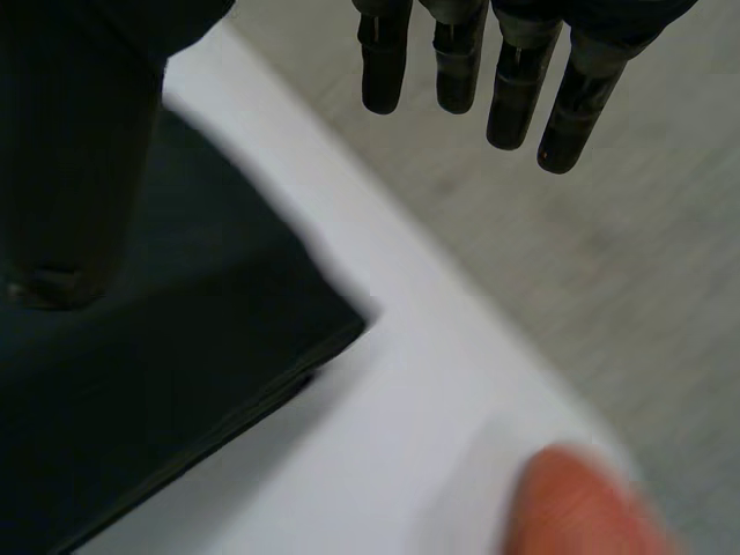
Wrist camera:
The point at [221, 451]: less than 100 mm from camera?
no

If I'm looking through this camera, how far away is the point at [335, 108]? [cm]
66.4 cm

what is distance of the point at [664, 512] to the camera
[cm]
62.3 cm

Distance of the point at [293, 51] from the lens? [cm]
66.8 cm

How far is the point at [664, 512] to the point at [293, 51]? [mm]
839 mm

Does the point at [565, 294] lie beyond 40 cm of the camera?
yes

